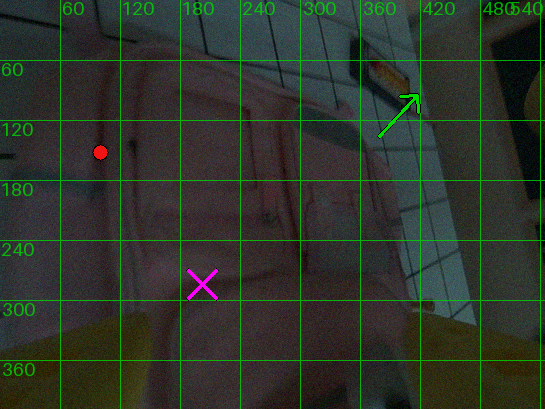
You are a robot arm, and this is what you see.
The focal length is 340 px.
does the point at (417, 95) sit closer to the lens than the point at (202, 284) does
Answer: no
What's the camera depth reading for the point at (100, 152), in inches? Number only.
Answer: 8.6
